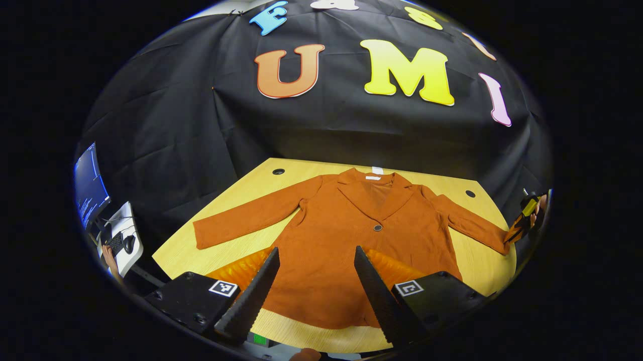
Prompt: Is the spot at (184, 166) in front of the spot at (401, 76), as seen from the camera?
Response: No

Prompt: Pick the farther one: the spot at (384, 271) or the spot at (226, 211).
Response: It would be the spot at (226, 211).

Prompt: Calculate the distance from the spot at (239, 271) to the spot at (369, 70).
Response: It's about 25.8 inches.

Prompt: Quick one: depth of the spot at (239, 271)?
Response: Roughly 3.4 inches.

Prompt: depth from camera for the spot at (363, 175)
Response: That's 22.7 inches.

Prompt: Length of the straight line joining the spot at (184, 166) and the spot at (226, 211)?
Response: Approximately 19.4 inches.

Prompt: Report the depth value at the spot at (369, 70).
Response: Its depth is about 16.0 inches.

